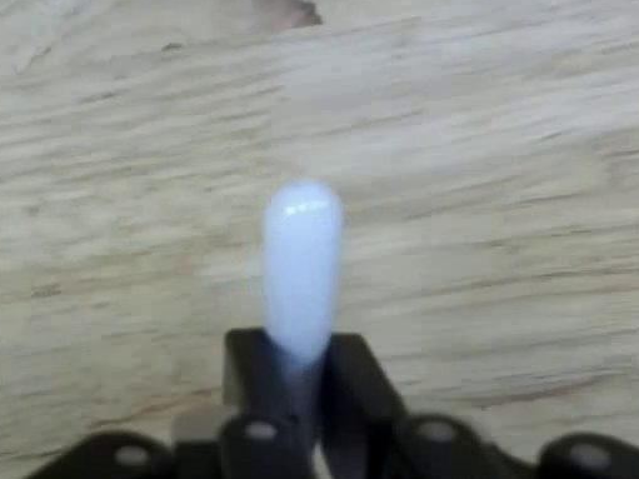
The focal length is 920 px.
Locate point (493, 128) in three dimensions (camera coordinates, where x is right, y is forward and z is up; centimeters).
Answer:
(4.2, 24.4, 2.7)

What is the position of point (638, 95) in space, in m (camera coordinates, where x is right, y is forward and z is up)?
(0.076, 0.248, 0.035)

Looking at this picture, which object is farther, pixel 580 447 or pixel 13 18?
pixel 13 18

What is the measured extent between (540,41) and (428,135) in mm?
35

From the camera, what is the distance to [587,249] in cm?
24.9

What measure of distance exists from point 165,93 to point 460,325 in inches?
3.78

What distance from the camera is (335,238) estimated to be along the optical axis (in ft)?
0.52

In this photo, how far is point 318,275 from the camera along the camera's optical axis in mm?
159

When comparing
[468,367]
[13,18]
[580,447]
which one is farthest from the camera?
[468,367]

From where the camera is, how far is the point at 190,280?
23.5cm

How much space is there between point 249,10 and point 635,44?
0.10 m

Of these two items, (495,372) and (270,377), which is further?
(495,372)

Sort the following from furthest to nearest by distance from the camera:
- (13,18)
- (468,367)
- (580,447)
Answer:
(468,367)
(13,18)
(580,447)

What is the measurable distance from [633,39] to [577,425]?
0.10 meters

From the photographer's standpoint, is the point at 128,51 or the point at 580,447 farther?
the point at 128,51

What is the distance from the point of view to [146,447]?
11.8 centimetres

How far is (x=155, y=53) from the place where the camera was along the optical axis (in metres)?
0.23

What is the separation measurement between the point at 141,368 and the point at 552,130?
11.9cm

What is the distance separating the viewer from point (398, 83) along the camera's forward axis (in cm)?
23.9

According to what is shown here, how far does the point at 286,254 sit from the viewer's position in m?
0.16

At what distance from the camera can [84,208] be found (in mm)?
230

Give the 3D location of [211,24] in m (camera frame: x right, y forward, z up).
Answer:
(-0.027, 0.232, 0.054)

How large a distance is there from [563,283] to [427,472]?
0.450 feet
